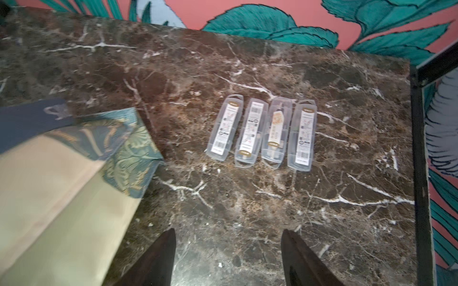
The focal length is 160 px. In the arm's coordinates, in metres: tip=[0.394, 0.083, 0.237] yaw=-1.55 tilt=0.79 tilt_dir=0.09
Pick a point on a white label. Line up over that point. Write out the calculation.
White label: pixel (231, 110)
Spot straight below the gripper: (235, 215)
Error right in the image: about -0.006 m
Error up in the image: about 0.194 m
Image right, in the arm's axes = (cos(yaw), sin(yaw)) = (cos(-1.55), sin(-1.55)) = (0.021, -1.000)
Image up, in the arm's axes = (-sin(yaw), cos(yaw)) = (1.000, 0.021)
Move = error right * image right + error up * image up = -0.006 * (0.021, -1.000) + 0.194 * (1.000, 0.021) = (0.194, 0.010) m
Target = tip + move = (0.394, 0.083) + (0.194, 0.010) = (0.588, 0.093) m
Distance to move = sqrt(0.194^2 + 0.010^2) = 0.194 m
Lined up to begin with (within 0.02 m)? 0.194 >= 0.02, so no
